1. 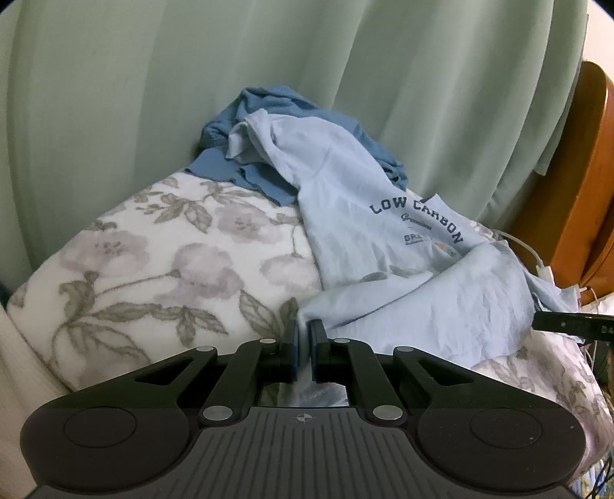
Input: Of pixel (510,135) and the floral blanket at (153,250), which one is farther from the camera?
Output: Between the floral blanket at (153,250) and pixel (510,135), the object deeper in the scene is pixel (510,135).
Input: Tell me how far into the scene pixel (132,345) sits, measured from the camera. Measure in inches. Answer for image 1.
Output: The range from the camera to pixel (132,345) is 5.1 inches.
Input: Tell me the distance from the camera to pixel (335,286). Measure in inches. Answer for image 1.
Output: Pixel (335,286) is at a depth of 8.8 inches.
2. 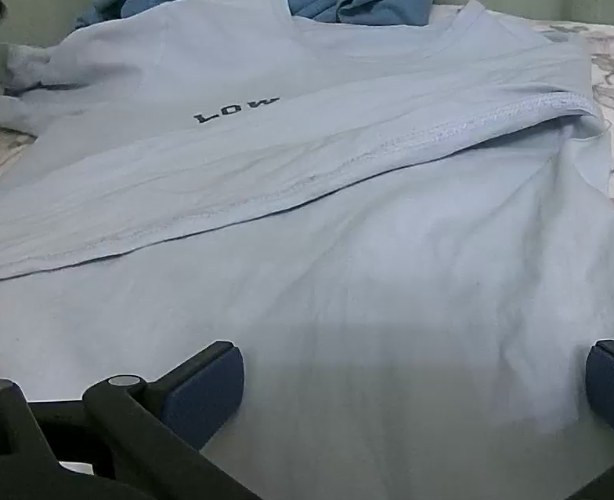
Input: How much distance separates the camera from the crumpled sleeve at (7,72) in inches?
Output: The distance from the camera to the crumpled sleeve at (7,72) is 16.5 inches.
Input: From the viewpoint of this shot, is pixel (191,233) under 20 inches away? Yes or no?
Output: Yes.
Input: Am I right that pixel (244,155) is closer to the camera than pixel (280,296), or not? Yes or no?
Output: No.
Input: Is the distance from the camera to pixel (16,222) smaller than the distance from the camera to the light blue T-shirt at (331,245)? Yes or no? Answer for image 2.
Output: No.
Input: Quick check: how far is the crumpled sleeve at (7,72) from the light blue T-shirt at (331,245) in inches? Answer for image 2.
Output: Measured in 3D, the distance from the crumpled sleeve at (7,72) to the light blue T-shirt at (331,245) is 14.0 inches.
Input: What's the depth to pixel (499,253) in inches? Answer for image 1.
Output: The range from the camera to pixel (499,253) is 10.1 inches.
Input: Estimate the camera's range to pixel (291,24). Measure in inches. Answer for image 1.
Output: Pixel (291,24) is at a depth of 16.2 inches.
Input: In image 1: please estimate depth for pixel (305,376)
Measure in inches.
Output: The distance between the camera and pixel (305,376) comes out to 4.9 inches.
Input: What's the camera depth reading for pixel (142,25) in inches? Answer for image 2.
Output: The camera is separated from pixel (142,25) by 15.5 inches.
